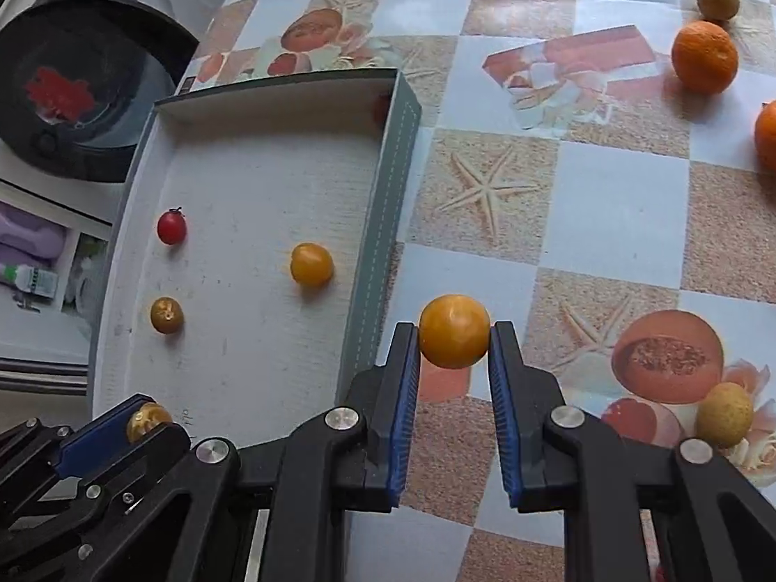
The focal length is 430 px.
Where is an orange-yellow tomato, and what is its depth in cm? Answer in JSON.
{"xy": [455, 324], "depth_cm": 11.8}
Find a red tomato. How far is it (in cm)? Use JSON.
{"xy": [169, 226], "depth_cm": 23.6}
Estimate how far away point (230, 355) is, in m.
0.21
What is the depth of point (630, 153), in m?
0.19
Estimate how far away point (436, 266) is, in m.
0.20
